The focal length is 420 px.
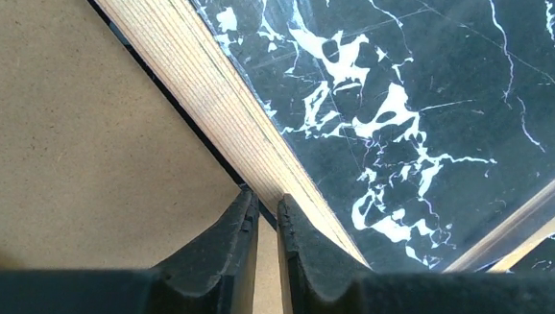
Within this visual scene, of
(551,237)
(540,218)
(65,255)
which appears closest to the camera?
(65,255)

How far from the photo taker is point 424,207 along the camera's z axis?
219 millimetres

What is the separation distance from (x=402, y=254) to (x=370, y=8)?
139mm

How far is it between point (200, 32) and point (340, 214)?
0.110m

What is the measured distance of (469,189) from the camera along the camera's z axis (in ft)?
0.746

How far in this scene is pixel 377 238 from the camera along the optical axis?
215 millimetres

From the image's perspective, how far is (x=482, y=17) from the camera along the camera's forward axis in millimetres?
175

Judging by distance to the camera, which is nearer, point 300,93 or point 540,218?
point 300,93

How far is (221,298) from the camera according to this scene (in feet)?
0.207

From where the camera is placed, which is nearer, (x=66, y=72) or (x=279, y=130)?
(x=66, y=72)

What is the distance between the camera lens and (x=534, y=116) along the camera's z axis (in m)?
0.222

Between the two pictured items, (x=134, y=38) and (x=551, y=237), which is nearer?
(x=134, y=38)

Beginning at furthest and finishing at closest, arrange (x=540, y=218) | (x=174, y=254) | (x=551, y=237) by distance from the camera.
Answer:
(x=551, y=237) > (x=540, y=218) > (x=174, y=254)

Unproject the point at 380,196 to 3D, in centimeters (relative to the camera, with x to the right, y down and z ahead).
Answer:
(5.0, 1.9, 20.1)

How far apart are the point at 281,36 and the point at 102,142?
0.227 feet

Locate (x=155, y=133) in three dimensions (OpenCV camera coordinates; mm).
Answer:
(-40, -8, 136)

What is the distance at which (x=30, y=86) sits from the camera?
115 millimetres

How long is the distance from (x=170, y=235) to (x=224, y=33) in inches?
3.05

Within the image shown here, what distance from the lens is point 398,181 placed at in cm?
20.2

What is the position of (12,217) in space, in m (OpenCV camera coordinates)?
(-0.084, 0.019, 0.130)

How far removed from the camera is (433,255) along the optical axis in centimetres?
24.3

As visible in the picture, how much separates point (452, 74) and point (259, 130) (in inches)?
3.79

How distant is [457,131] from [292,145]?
90 mm
